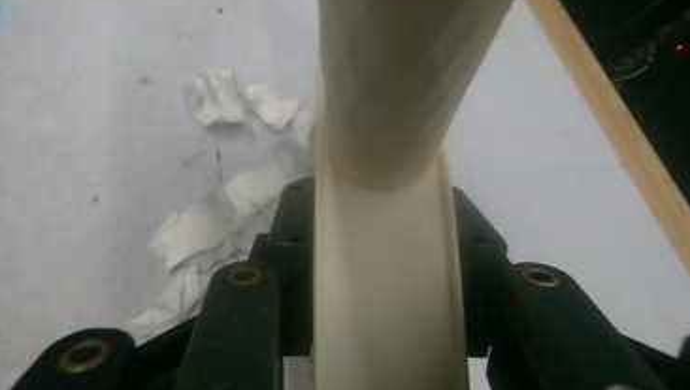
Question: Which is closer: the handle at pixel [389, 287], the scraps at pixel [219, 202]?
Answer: The handle.

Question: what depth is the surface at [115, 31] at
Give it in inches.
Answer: 7.1 in.

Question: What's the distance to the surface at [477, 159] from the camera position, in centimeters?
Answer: 24.0 cm.

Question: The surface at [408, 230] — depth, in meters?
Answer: 0.084 m.

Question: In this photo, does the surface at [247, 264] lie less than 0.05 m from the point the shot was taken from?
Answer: Nope.

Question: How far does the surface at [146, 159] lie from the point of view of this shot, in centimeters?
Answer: 16.0 cm.

